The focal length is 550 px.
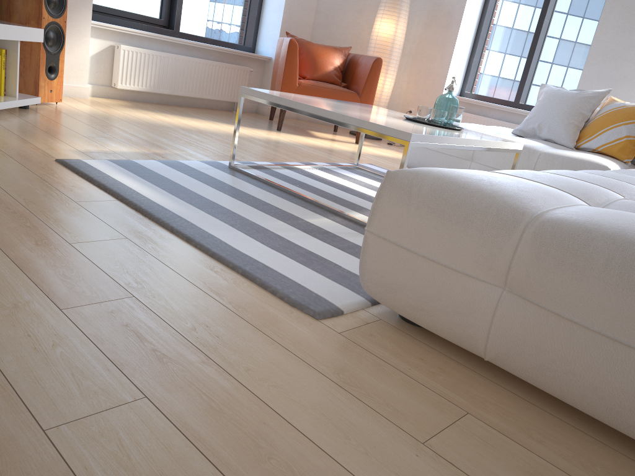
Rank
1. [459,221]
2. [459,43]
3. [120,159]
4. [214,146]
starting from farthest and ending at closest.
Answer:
[459,43] → [214,146] → [120,159] → [459,221]

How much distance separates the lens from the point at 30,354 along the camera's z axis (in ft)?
3.46

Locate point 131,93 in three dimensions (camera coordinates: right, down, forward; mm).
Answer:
(-1642, -1275, 4863)

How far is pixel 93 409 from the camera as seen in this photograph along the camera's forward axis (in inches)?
37.1

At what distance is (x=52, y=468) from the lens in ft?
2.64

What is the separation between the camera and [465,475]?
3.19 feet

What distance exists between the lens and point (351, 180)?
333 cm

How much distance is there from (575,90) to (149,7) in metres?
3.72

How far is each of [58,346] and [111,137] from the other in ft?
7.60

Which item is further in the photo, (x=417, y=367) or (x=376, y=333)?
(x=376, y=333)

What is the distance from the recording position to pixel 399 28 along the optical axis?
17.9 ft

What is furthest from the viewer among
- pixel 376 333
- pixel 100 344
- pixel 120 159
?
pixel 120 159

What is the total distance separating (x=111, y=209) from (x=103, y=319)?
83 cm

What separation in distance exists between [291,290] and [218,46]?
4.26m

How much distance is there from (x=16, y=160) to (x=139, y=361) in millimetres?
1628

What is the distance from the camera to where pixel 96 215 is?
73.4 inches

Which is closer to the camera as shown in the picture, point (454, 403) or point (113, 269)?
point (454, 403)

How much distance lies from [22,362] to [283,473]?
21.1 inches

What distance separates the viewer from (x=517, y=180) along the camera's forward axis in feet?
4.98

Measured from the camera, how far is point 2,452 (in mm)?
814

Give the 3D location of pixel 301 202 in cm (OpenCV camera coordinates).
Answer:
(-8, -17, 256)

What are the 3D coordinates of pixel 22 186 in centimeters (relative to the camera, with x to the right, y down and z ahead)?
(-108, -19, 200)

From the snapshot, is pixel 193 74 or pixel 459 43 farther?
pixel 459 43
